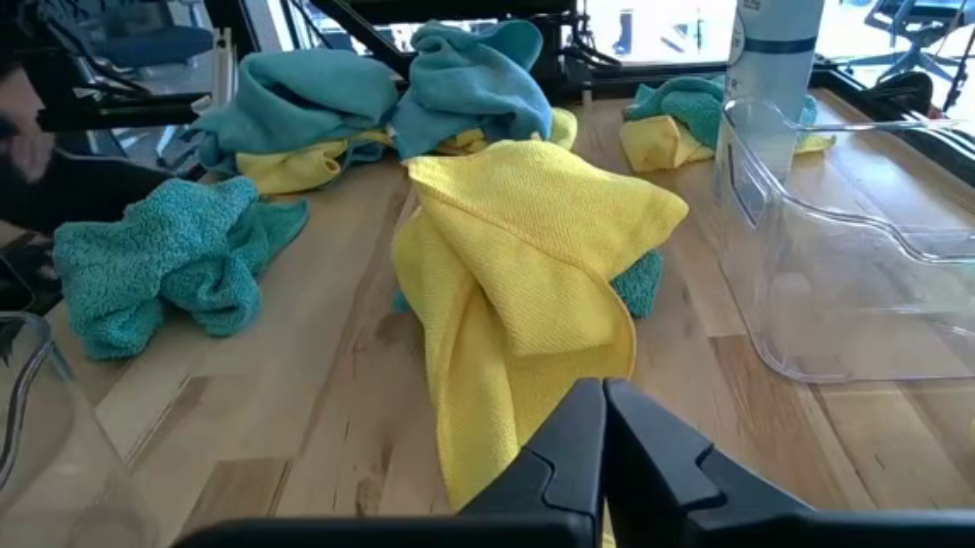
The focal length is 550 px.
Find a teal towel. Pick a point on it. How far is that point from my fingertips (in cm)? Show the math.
Where the fingertips would meet: at (610, 400), depth ≈ 10.9 cm
Teal towel: at (194, 240), depth ≈ 34.7 cm
Forward = object depth − fingertip depth = 34.7 − 10.9 = 23.8 cm
Right of the fingertips ≈ -24.0 cm
Down from the fingertips ≈ -6.0 cm
Straight-line distance = √(forward² + right² + down²) = √(23.8² + (-24.0)² + (-6.0)²) = 34.3 cm
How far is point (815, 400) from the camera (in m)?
0.291
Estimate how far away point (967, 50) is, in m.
3.228
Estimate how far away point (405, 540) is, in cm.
3.4
